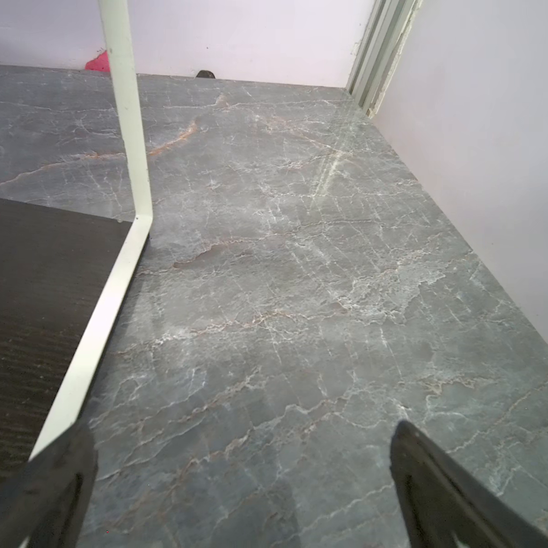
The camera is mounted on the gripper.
In the photo, the thin corner post at (130, 119) is found to the left of the gripper.
Projected onto the approach axis, the distance from the fingertips to the thin corner post at (130, 119) comes to 11.7 cm.
